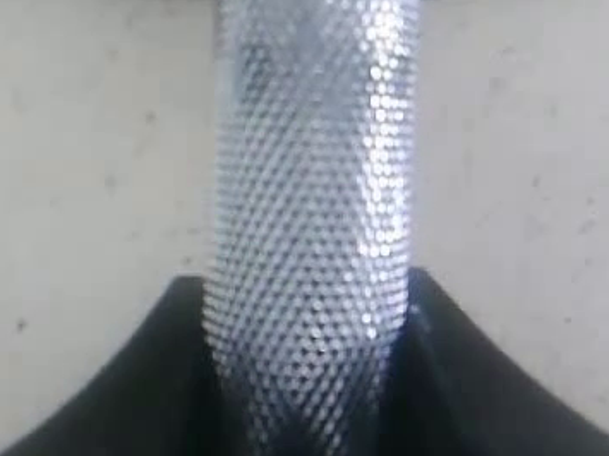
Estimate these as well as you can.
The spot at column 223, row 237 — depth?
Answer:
9.8 centimeters
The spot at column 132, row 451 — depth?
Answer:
7.5 centimeters
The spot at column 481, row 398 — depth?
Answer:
8.5 centimeters
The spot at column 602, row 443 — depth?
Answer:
7.8 centimeters
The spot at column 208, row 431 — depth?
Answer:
9.9 centimeters
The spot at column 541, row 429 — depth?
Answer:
8.0 centimeters
